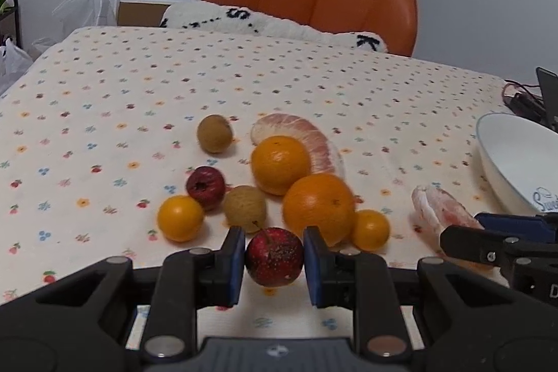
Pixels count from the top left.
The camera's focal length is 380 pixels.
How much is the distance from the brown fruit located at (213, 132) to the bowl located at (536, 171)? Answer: Roughly 0.321 m in a straight line.
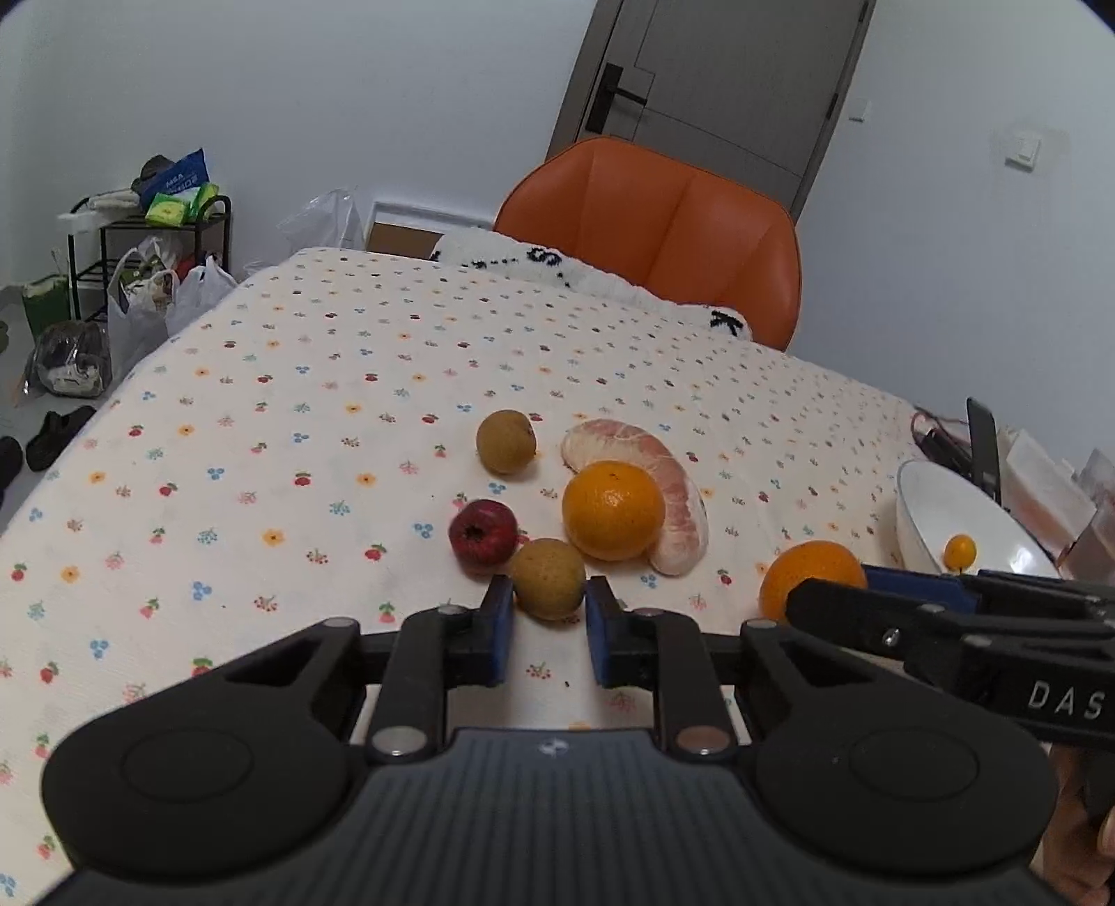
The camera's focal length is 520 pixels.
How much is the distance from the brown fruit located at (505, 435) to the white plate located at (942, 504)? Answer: Roughly 0.310 m in a straight line.
